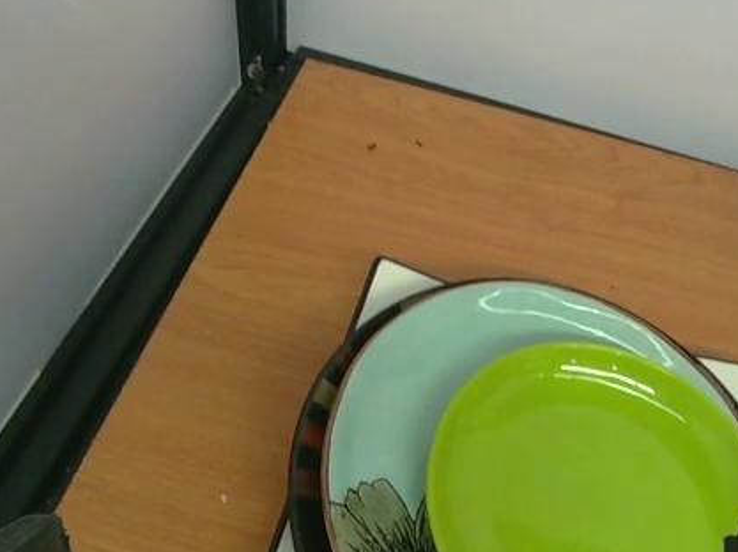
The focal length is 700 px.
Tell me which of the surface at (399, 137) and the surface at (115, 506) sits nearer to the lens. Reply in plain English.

The surface at (115, 506), it seems.

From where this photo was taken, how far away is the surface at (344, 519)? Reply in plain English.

I'd say 0.272 m.

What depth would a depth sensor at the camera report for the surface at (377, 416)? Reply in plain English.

Roughly 0.308 m from the viewpoint.

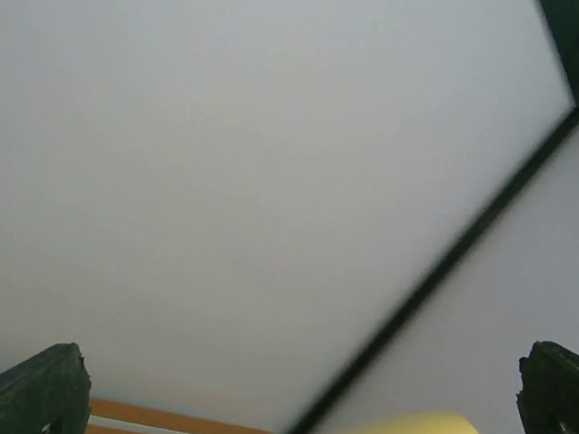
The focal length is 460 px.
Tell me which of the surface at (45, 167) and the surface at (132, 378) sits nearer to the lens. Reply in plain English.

The surface at (45, 167), it seems.

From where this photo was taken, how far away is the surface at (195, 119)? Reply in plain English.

I'd say 0.582 m.

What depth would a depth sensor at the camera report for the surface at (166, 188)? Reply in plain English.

Roughly 0.610 m from the viewpoint.

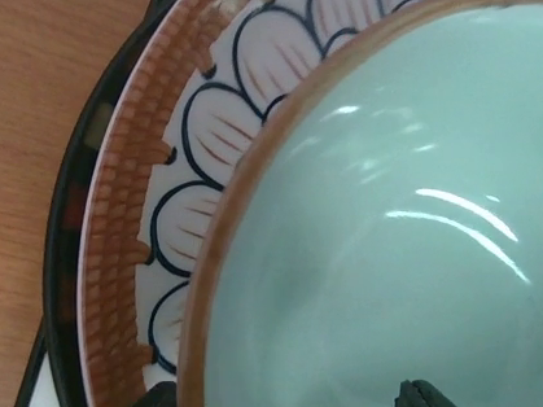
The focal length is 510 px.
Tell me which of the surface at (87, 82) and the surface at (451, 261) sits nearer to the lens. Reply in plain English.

The surface at (451, 261), it seems.

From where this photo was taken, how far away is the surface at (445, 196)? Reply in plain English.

I'd say 0.119 m.

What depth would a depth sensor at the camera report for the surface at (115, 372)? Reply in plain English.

Roughly 0.097 m from the viewpoint.

